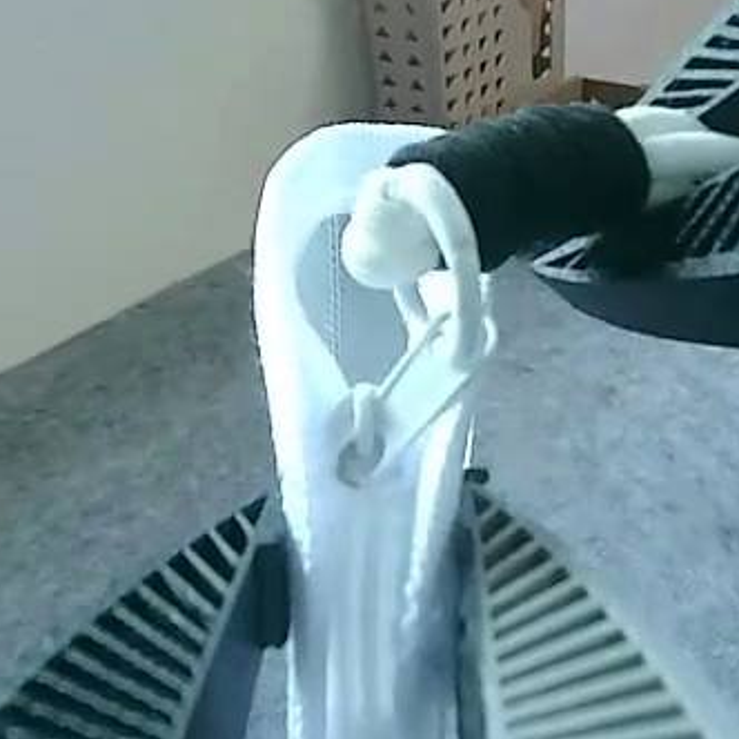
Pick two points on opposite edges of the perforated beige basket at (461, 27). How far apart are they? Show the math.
Actual span: about 15.6 cm
Edges: (367, 35), (562, 11)
Span in the image = sqrt((562 - 367)^2 + (35 - 11)^2) = 196 px
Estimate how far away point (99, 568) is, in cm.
42.4
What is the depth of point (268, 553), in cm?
13.0
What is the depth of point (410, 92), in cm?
74.2
